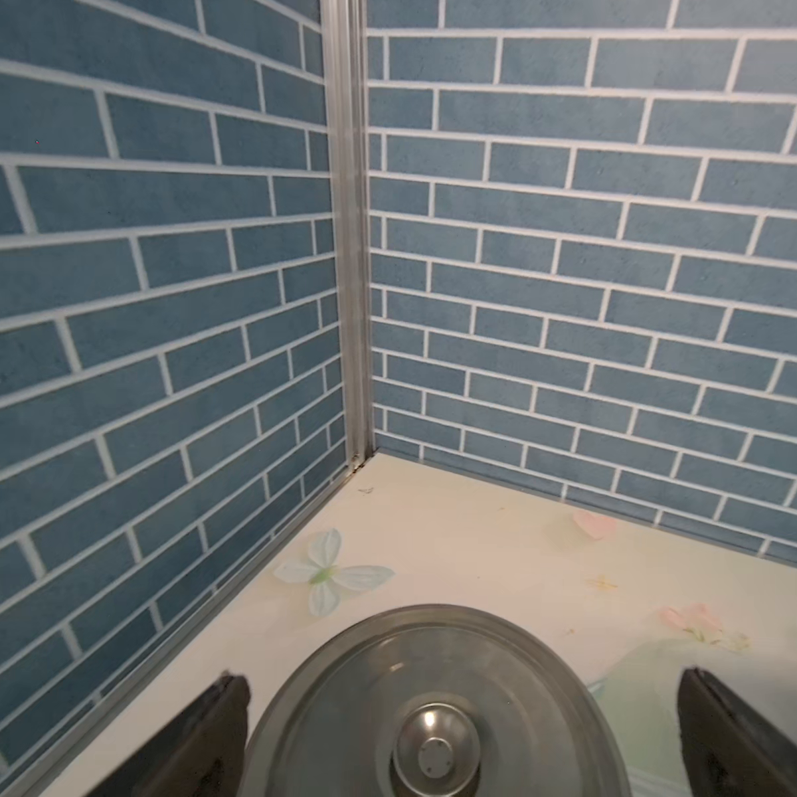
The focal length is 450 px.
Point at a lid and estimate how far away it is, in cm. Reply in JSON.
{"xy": [435, 704], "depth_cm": 35.0}
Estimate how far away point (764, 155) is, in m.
0.39
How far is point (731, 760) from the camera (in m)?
0.07
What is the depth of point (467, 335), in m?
0.57
